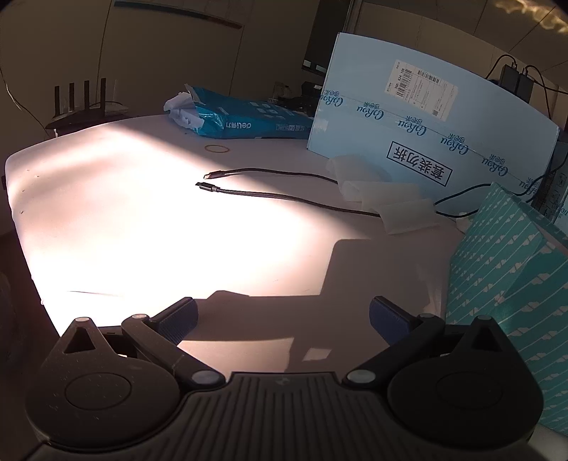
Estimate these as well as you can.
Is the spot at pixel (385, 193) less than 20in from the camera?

yes

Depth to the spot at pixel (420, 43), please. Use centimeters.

It's 265.8cm away.

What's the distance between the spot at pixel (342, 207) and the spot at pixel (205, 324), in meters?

My estimate is 0.240m.

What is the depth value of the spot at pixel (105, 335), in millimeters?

Estimated at 79mm.

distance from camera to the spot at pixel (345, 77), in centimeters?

The depth is 43.8cm.

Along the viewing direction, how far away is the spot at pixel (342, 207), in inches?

I'd say 13.1in.

